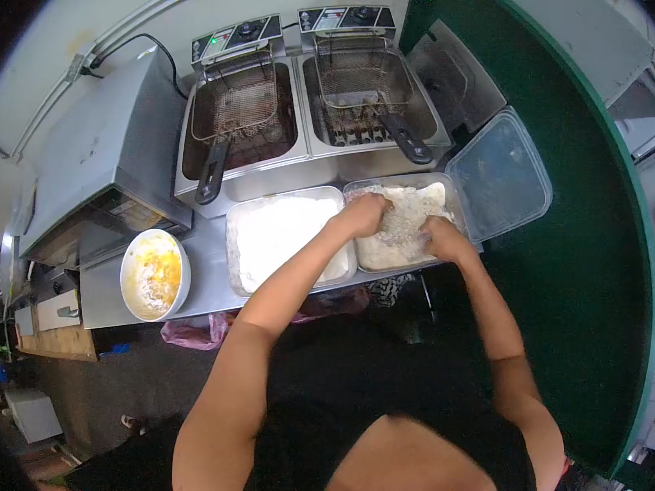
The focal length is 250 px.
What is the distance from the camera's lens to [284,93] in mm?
517

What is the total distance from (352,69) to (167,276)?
67.1 cm

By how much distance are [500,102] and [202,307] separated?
0.749m

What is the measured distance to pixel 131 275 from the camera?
478mm

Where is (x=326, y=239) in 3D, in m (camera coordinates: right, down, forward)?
(-0.002, -0.009, 0.368)

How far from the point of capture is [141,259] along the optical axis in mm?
495

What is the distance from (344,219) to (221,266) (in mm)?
318

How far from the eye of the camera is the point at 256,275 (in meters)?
0.495

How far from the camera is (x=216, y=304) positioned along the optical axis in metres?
0.515

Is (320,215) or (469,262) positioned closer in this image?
(469,262)

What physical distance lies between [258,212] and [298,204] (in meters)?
0.087

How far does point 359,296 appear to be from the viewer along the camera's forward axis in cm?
69.1

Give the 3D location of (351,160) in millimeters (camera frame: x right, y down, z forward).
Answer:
(52, -190, 536)

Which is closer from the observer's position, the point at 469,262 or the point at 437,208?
the point at 469,262

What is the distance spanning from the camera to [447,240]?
37.1 centimetres

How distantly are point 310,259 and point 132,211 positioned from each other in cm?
36.3

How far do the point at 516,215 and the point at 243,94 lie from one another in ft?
2.147

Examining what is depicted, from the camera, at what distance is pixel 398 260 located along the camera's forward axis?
492 mm

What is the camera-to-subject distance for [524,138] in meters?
0.301

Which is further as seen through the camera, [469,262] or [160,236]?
[160,236]

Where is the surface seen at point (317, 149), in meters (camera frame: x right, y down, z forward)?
(-0.019, -0.166, 0.411)
